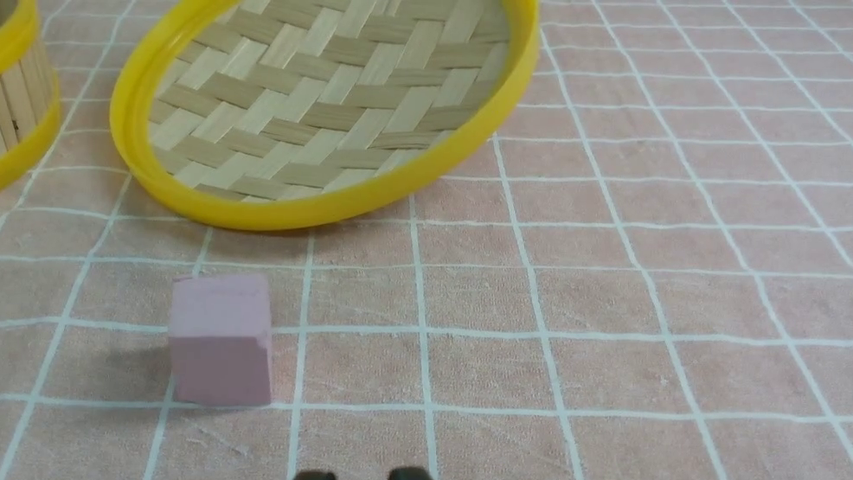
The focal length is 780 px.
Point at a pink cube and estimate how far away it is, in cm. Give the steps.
Location: (221, 327)
Edges: (220, 276), (220, 406)
Apparent size = 406 - 276 = 130 px
Real size ≈ 4.7 cm
Distance = focal length · real size / apparent size = 780 · 4.7 / 130 = 28.2 cm
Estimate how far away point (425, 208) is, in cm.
37.9
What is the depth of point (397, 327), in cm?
31.6
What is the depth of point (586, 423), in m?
0.278
